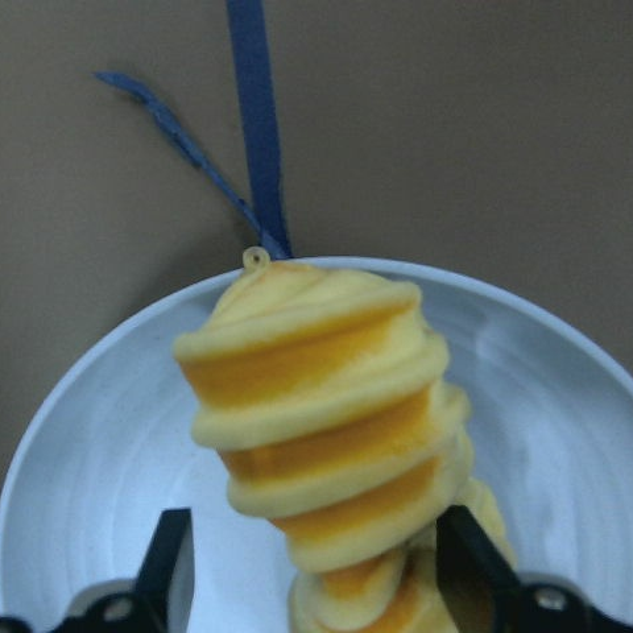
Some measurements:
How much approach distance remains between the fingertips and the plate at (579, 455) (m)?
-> 0.014 m.
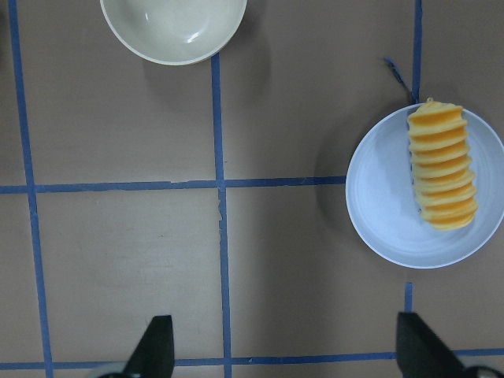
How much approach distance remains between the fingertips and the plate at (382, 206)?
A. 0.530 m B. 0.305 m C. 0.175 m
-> B. 0.305 m
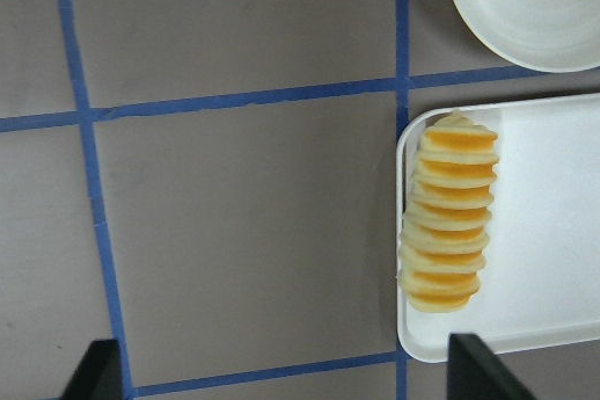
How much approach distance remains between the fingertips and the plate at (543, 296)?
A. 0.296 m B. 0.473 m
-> A. 0.296 m
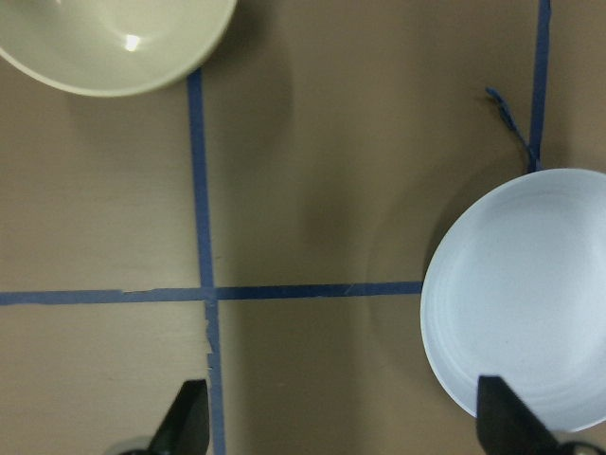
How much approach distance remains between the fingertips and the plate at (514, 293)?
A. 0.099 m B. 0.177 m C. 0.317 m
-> B. 0.177 m
